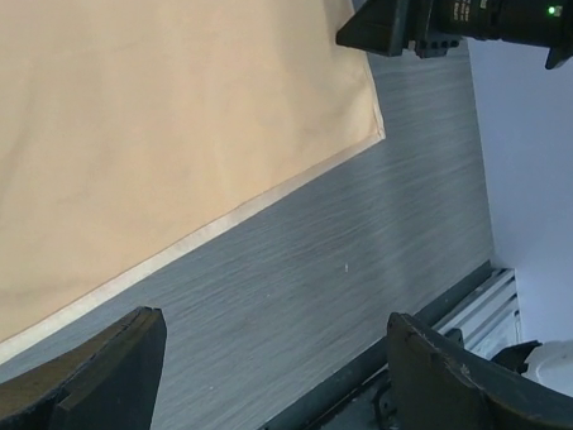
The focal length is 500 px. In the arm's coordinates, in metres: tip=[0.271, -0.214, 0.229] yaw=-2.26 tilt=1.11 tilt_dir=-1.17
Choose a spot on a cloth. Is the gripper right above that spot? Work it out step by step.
Cloth: at (94, 106)
Going straight down, the gripper lands at: (36, 293)
Gap right in the picture ≈ 0.032 m
Gap up in the picture ≈ 0.123 m
Picture right, in the arm's axes = (cos(yaw), sin(yaw)) = (cos(-2.26), sin(-2.26)) = (-0.636, -0.772)
Picture up, in the arm's axes = (-sin(yaw), cos(yaw)) = (0.772, -0.636)
Move = gap right × picture right + gap up × picture up = 0.032 × (-0.636, -0.772) + 0.123 × (0.772, -0.636) = (0.075, -0.103) m
Target = tip + move = (0.271, -0.214) + (0.075, -0.103) = (0.346, -0.317) m
Length of the move = √(0.075² + (-0.103)²) = 0.127 m
Lined up (within 0.02 m)? 0.127 ≥ 0.02, so no
